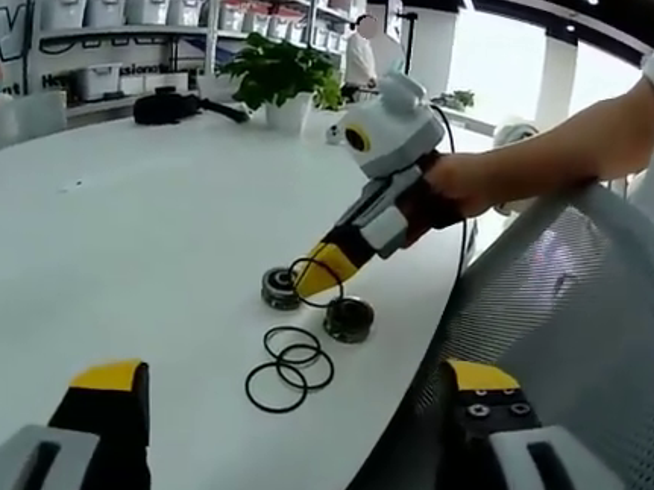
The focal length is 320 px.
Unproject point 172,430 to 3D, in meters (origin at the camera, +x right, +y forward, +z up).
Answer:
(-0.097, 0.166, -0.123)

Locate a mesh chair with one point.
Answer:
(584, 354)

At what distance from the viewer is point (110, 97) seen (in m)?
1.695

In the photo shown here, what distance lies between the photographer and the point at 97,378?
0.261 ft

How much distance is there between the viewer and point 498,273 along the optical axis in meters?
0.322

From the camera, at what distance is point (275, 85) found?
32.59 inches

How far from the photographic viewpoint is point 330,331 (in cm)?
26.4

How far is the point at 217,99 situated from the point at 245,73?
0.484 meters

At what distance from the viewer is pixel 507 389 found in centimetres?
8.7

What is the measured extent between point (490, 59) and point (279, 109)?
17.264 feet

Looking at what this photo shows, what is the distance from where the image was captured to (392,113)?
0.237m

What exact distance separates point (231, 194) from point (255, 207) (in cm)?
6.0

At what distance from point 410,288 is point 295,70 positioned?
0.726 metres

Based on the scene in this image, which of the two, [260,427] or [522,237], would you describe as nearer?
[260,427]

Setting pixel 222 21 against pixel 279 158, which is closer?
pixel 279 158

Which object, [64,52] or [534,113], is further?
[534,113]

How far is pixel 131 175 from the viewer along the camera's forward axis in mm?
502

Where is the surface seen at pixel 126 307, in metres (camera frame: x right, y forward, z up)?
(-0.180, 0.246, -0.060)
